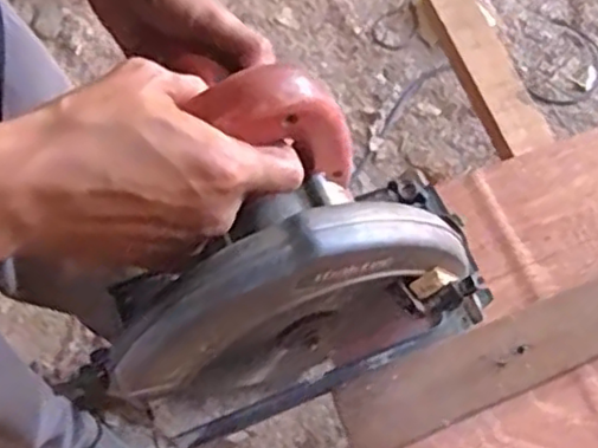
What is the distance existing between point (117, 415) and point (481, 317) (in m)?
0.92

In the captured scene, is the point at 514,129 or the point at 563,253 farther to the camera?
the point at 514,129

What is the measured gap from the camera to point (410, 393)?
49.9 centimetres

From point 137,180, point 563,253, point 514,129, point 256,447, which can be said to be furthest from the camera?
point 256,447

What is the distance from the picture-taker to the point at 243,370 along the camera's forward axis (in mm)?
454

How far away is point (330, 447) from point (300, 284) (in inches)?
37.43

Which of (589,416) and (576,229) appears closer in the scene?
(589,416)

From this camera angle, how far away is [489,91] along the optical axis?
64.4 cm

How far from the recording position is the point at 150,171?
0.35 meters

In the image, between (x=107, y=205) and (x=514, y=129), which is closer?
(x=107, y=205)

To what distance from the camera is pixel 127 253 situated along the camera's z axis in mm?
373

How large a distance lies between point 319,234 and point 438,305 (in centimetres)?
10.9

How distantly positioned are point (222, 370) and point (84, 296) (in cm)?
46.4

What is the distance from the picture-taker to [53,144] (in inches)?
13.50

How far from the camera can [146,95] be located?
1.175 feet

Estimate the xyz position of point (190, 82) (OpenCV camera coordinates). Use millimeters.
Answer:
(-53, -71, 392)

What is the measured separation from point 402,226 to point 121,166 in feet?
0.45

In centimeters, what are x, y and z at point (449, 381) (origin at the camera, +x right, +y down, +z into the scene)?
(10.2, 10.8, 50.0)

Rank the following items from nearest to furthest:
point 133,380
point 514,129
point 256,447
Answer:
point 133,380
point 514,129
point 256,447

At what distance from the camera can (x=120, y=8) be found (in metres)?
0.51

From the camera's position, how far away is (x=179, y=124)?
1.167 ft

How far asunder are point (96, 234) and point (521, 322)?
0.971 ft

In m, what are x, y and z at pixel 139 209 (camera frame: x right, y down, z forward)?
(-0.071, -0.006, 0.355)
